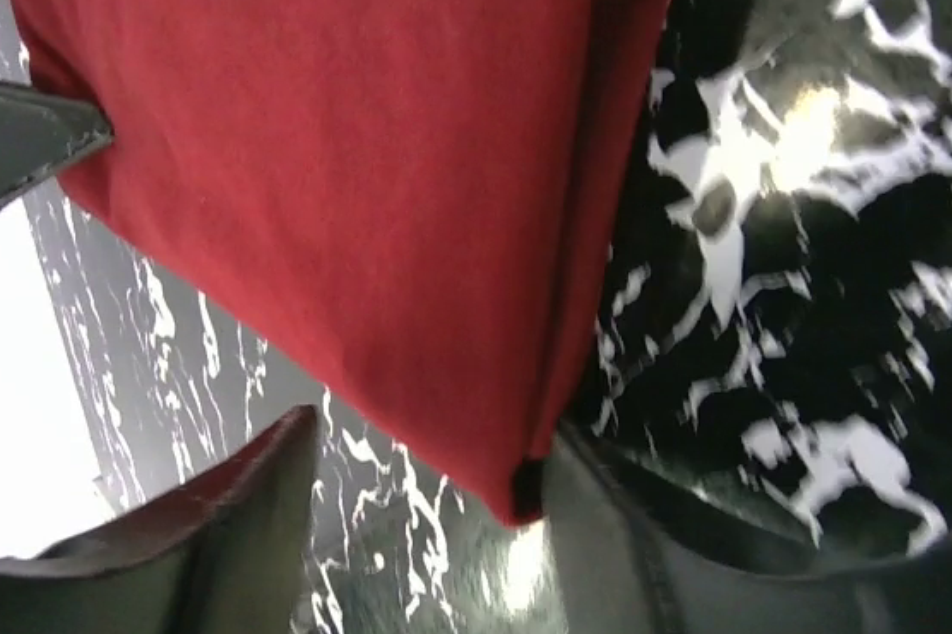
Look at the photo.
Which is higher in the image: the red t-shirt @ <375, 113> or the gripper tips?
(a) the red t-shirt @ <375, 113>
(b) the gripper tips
a
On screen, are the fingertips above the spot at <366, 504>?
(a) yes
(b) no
a
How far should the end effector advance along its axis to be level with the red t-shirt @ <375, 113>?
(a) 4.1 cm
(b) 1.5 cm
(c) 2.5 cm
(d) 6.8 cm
a
